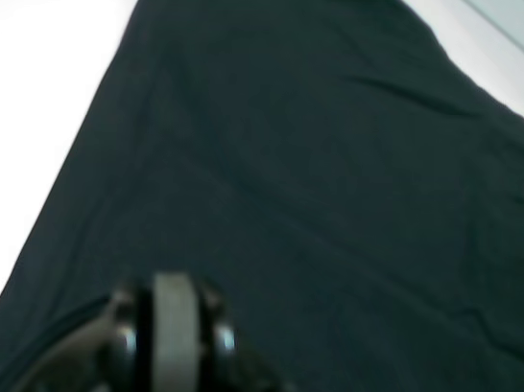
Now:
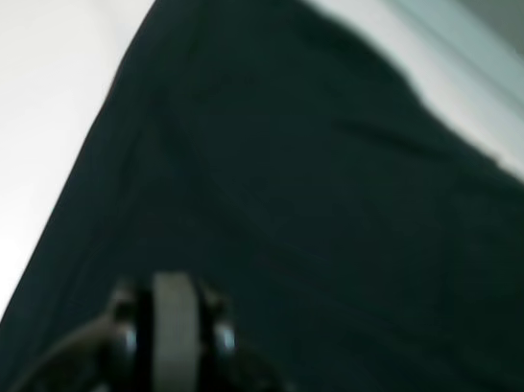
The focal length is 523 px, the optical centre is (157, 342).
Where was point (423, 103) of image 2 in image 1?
[447, 59]
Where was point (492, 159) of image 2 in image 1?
[519, 118]
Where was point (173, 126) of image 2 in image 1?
[188, 78]
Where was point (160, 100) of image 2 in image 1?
[174, 50]
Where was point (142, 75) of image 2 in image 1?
[155, 24]
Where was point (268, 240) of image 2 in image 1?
[287, 198]
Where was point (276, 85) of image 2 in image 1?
[295, 38]
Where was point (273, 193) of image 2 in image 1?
[293, 149]
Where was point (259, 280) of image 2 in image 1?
[279, 239]
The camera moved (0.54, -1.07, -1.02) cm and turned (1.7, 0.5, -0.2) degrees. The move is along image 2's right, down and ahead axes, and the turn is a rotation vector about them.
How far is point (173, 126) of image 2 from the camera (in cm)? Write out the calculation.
Same point in image 1: (188, 78)
Lens distortion: small
Corrected for the turn = (188, 78) rotated by (-1.7, -0.5, 0.2) degrees = (184, 97)
Shift in y = 97 - 126 = -29 px
Pixels from centre = 97 - 342 = -245 px
Depth = (focal length * move down - pixels from centre * move ahead) / shift = (523 * (-1.07) - (-245) * (-1.02)) / (-29) = (-559.61 - 249.9) / (-29) = -809.51 / (-29) = 27.9 cm
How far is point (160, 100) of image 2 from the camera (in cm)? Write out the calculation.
Same point in image 1: (174, 50)
Lens distortion: small
Corrected for the turn = (174, 50) rotated by (-1.7, -0.5, 0.2) degrees = (170, 70)
Shift in y = 70 - 100 = -30 px
Pixels from centre = 70 - 342 = -272 px
Depth = (focal length * move down - pixels from centre * move ahead) / shift = (523 * (-1.07) - (-272) * (-1.02)) / (-30) = (-559.61 - 277.44) / (-30) = -837.05 / (-30) = 27.9 cm
